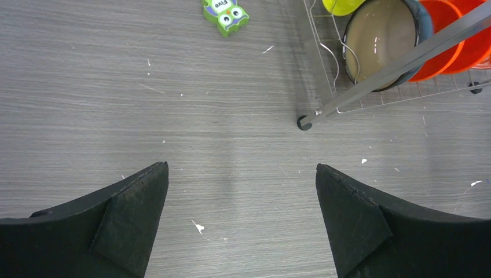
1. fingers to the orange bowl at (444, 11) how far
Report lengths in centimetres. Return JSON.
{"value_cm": 36.8}
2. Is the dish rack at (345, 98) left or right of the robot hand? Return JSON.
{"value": "right"}
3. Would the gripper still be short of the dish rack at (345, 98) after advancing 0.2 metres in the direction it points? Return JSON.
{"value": false}
